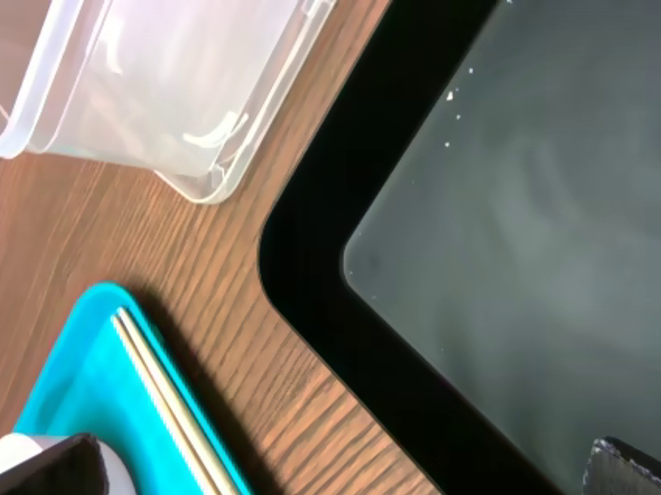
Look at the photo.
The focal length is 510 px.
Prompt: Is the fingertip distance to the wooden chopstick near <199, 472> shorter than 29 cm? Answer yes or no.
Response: yes

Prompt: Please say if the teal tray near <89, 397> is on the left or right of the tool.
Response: Should be left.

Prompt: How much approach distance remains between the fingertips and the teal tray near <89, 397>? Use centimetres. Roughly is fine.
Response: Roughly 19 cm ahead of the tips.

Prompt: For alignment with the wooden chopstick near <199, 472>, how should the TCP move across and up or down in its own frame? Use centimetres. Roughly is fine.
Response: It's 7 cm to the left and 12 cm down in the gripper's frame.

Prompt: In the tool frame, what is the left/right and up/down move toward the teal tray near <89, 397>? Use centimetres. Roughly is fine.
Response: The in-plane displacement from the gripper axis to the teal tray near <89, 397> amounts to 17 cm to the left and 14 cm down.

